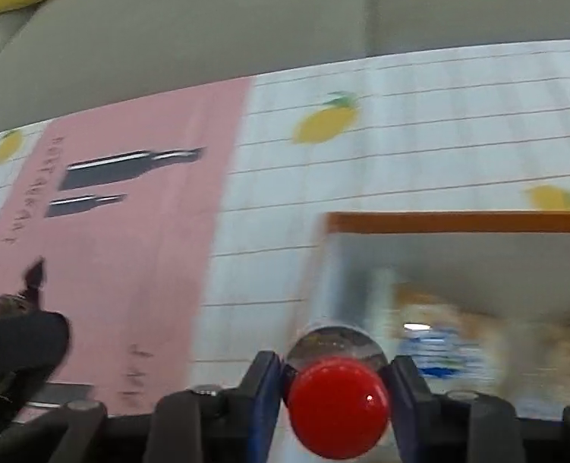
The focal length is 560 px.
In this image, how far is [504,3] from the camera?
60.0cm

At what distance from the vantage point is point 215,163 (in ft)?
1.777

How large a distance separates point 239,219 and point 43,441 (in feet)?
1.330

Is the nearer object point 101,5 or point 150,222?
point 150,222

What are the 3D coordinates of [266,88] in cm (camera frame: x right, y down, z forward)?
(-2.2, -15.4, 60.3)

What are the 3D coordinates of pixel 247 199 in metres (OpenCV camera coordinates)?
(-0.033, -0.028, 0.499)

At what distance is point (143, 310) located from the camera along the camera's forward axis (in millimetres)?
449

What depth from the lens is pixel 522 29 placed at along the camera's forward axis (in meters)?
0.571

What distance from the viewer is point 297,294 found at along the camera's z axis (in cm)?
42.0

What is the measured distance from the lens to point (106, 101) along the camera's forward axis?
0.694 meters

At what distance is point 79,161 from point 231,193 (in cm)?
21.7

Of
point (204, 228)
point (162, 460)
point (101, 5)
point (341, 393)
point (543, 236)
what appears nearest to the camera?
point (162, 460)

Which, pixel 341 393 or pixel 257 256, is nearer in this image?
pixel 341 393

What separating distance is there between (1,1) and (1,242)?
0.694m

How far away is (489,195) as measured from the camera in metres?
0.429

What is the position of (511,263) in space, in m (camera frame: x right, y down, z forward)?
(0.130, 0.019, 0.311)

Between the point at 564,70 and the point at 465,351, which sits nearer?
the point at 465,351

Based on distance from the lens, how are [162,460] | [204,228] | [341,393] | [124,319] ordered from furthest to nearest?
[204,228] > [124,319] > [341,393] > [162,460]

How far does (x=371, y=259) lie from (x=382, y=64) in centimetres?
32.3

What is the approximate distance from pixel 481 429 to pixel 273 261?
1.206 feet

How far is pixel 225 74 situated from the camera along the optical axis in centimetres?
65.6

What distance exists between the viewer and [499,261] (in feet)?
1.027

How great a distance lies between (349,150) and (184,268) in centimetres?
17.8
